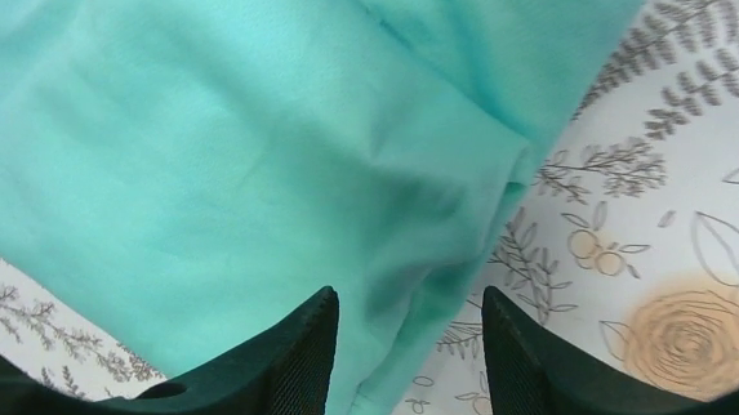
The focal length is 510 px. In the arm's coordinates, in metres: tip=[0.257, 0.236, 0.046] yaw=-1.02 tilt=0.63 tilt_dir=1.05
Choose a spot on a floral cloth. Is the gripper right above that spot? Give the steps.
Floral cloth: pixel (663, 245)
Spot straight below the gripper: (416, 287)
Error right in the image ≈ 0.071 m
Error up in the image ≈ 0.013 m
Image right, in the arm's axes = (cos(yaw), sin(yaw)) = (cos(-1.02), sin(-1.02)) = (0.523, -0.852)
Image up, in the arm's axes = (-sin(yaw), cos(yaw)) = (0.852, 0.523)
Move = error right * image right + error up * image up = 0.071 * (0.523, -0.852) + 0.013 * (0.852, 0.523) = (0.048, -0.054) m
New position = tip + move = (0.257, 0.236) + (0.048, -0.054) = (0.305, 0.182) m
Length of the move = sqrt(0.048^2 + (-0.054)^2) = 0.072 m
Lined up (within 0.02 m)? 0.072 >= 0.02, so no
